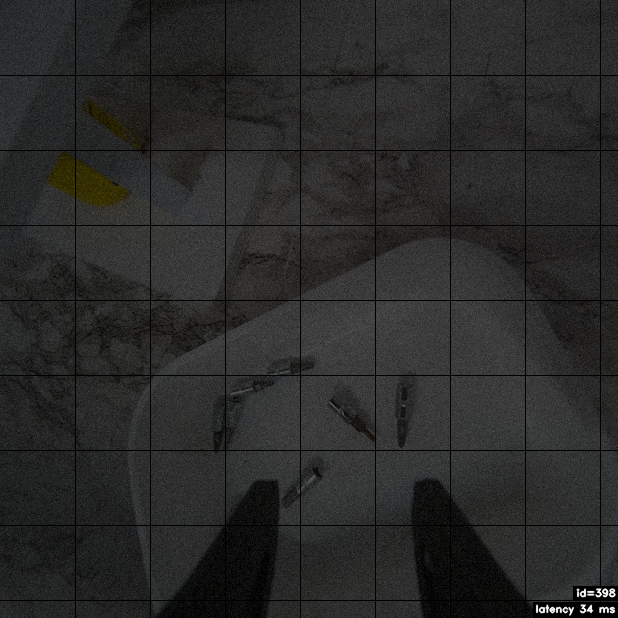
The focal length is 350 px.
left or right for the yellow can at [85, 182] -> Left.
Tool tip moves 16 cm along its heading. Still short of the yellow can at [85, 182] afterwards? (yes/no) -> Yes.
